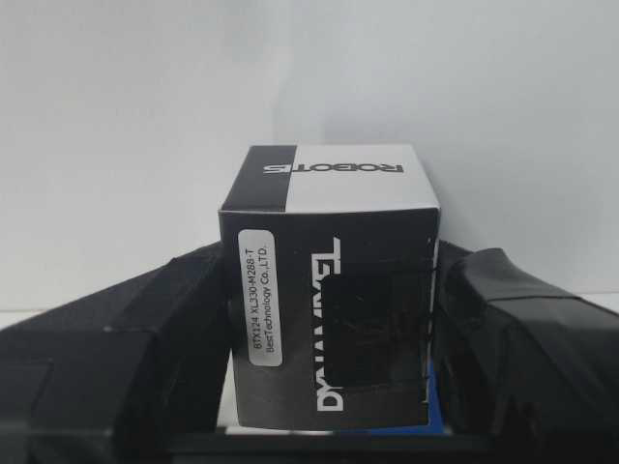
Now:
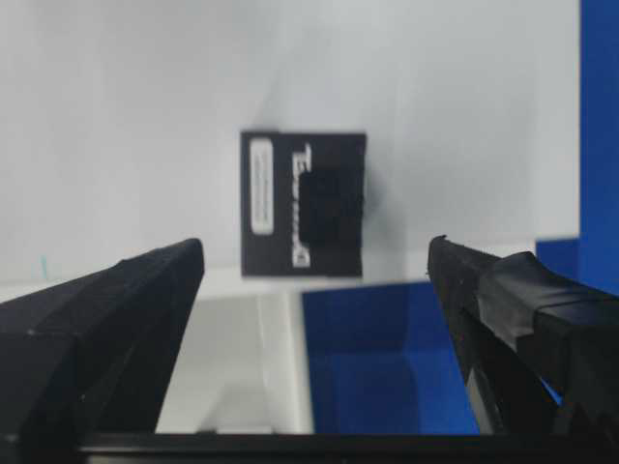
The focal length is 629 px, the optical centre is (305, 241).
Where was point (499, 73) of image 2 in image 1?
out of view
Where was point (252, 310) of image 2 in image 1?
hidden
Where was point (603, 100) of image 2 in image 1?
out of view
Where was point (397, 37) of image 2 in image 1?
out of view
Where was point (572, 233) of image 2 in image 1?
out of view
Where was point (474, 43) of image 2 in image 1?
out of view
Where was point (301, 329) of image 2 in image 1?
hidden
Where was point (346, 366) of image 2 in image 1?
hidden
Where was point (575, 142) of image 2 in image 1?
out of view
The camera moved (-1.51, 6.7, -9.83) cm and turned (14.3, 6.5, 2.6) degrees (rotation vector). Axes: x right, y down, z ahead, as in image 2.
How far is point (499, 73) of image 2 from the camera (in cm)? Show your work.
Same point in image 1: out of view, so can't triangulate
Depth by eye ~ 28.5 cm
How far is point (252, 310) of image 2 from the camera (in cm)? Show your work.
Same point in image 1: hidden, so can't triangulate
Depth by eye ~ 38.7 cm
